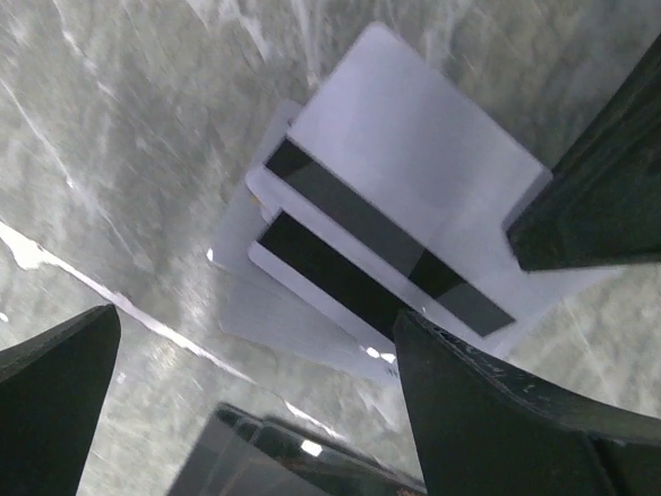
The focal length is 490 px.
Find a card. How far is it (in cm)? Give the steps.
Pixel: (397, 173)
Endpoints: (310, 103), (553, 302)
Span in the image = sqrt((553 - 310)**2 + (302 - 103)**2) = 314 px
Real span ~ 9.5 cm
Depth = focal length * real span / span in the image = 490 * 9.5 / 314 = 14.8 cm
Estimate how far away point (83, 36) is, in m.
0.14
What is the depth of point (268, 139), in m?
0.14
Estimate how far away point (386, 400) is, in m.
0.17
